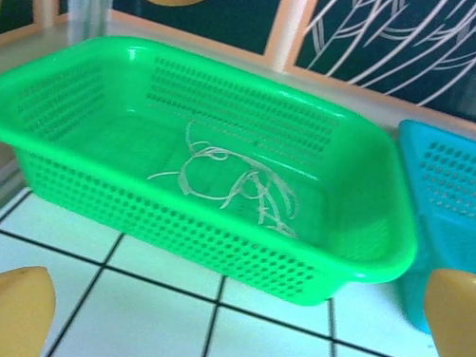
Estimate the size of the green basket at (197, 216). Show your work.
True size: about 36.8 cm
Edges: (0, 74), (415, 245)
Size in the image = sqrt((415 - 0)^2 + (245 - 74)^2) = 449 px
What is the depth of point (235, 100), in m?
0.48
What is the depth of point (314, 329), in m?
0.31
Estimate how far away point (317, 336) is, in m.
0.31
